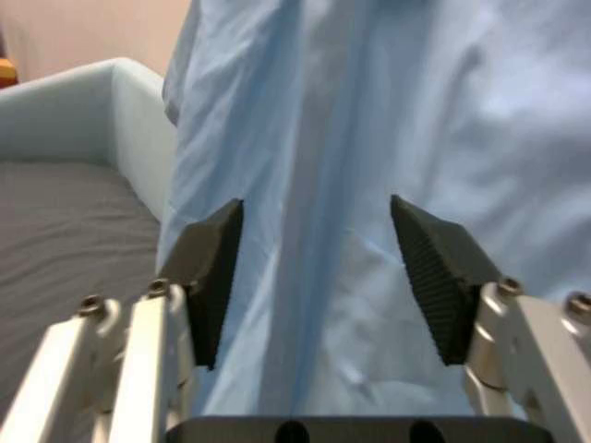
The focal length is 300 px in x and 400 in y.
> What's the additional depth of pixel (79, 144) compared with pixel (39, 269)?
0.54 m
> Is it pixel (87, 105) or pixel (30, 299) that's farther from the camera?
pixel (87, 105)
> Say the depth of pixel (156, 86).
1.20 m
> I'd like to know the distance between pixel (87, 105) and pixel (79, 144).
0.14 m
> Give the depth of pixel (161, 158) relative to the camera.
1.21 m
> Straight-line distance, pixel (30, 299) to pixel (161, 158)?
0.58 m
